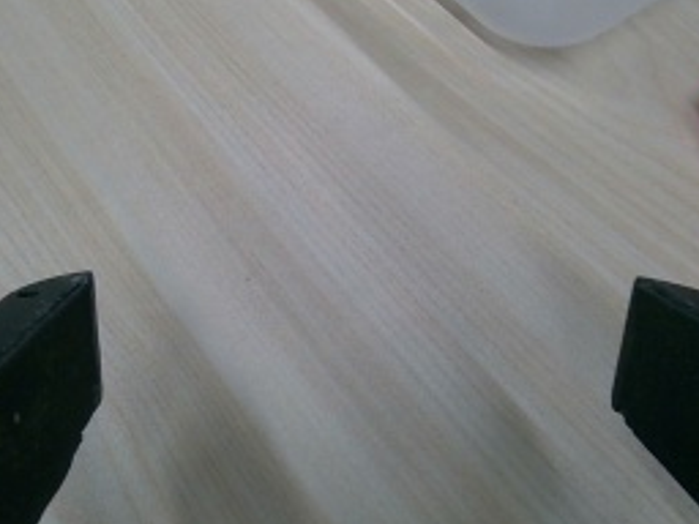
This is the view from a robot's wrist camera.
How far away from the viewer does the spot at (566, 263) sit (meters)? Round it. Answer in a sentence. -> It's roughly 0.14 m from the lens.
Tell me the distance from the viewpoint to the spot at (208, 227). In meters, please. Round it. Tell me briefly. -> 0.14 m from the camera.
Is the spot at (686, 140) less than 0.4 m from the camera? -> Yep
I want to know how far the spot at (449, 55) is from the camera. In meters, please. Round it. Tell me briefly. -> 0.17 m, roughly.
